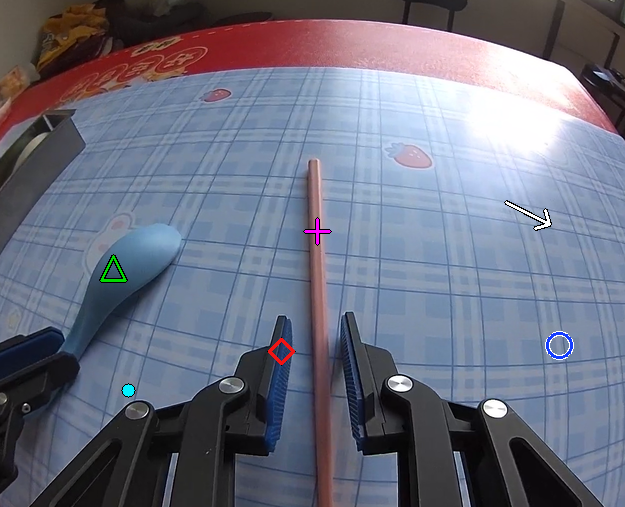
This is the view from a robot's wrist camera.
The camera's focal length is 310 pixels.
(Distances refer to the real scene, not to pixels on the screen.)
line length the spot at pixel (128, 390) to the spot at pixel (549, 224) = 25.0 cm
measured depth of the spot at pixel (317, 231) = 15.3 cm
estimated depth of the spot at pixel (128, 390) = 11.5 cm
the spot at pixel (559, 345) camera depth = 11.3 cm
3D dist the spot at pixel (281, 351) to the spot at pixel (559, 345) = 13.6 cm
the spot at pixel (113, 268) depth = 12.4 cm
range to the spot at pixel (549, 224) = 15.2 cm
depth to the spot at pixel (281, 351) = 9.4 cm
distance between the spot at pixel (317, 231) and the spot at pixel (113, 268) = 10.2 cm
